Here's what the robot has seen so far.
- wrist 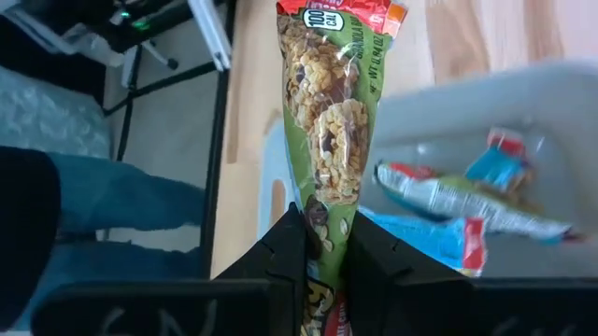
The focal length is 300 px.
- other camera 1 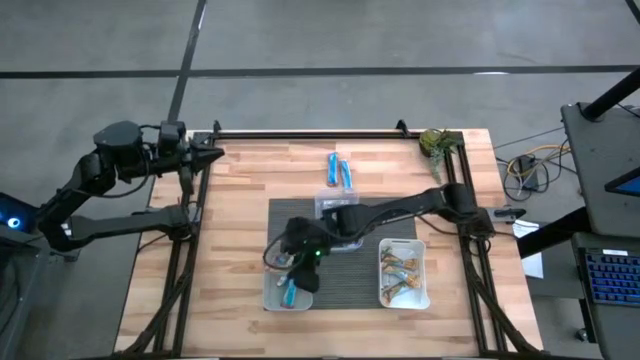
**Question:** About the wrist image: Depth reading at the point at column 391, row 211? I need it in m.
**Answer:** 0.236 metres

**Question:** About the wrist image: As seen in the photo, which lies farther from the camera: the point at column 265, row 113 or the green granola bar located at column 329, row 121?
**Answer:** the point at column 265, row 113

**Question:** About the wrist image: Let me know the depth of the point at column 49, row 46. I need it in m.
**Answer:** 1.651 metres

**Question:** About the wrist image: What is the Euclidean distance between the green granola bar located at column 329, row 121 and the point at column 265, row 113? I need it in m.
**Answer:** 0.266 metres

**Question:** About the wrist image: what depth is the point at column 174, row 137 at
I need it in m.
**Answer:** 1.731 metres

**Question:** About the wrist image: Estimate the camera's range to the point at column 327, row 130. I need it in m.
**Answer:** 0.082 metres

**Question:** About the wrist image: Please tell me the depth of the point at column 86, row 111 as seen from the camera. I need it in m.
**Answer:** 1.961 metres

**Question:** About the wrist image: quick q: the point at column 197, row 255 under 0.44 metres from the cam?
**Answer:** yes

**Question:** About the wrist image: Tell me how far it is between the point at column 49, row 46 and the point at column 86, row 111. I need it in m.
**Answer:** 0.433 metres

